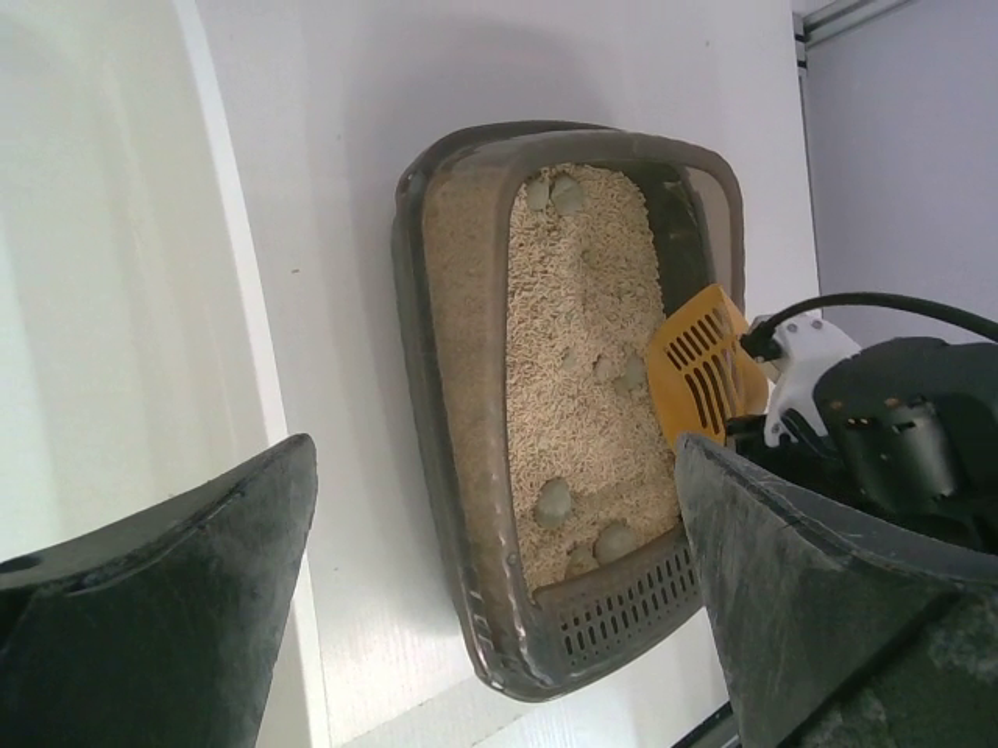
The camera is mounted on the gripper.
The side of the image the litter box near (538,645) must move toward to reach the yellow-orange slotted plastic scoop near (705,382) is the right.
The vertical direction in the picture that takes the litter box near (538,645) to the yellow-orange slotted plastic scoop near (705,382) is up.
